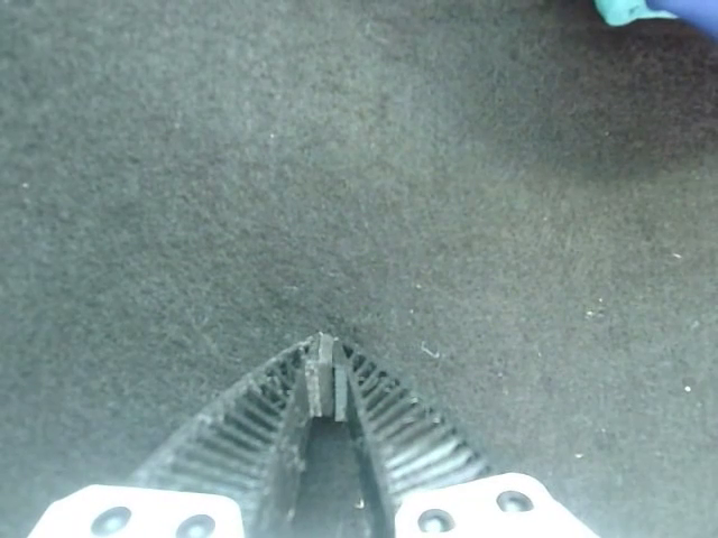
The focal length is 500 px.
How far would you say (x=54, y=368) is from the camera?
13.5 cm

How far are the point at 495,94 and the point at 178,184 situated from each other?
0.303 feet

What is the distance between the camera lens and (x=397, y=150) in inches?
5.66

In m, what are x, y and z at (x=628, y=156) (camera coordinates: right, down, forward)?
(0.075, -0.033, 0.150)

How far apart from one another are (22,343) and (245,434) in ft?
0.265

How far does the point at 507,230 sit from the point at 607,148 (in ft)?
0.126

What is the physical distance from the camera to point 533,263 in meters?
0.147

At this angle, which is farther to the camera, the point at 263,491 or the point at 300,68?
the point at 300,68

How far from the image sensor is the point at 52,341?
0.443 ft

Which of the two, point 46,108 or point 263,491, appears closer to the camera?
point 263,491

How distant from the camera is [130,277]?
0.137 m

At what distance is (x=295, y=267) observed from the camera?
14.2cm

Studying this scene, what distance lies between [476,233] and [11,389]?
5.22 inches

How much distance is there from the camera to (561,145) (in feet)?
0.486

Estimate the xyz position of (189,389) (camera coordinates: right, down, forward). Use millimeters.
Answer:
(-51, 33, 139)

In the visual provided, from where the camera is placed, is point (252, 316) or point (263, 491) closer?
point (263, 491)

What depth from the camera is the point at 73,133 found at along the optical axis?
0.444ft

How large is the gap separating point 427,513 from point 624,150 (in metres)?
0.122

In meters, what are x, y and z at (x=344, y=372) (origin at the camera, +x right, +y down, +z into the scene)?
(-0.007, 0.024, 0.116)

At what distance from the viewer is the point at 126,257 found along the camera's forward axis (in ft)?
0.450

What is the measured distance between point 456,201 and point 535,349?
49mm
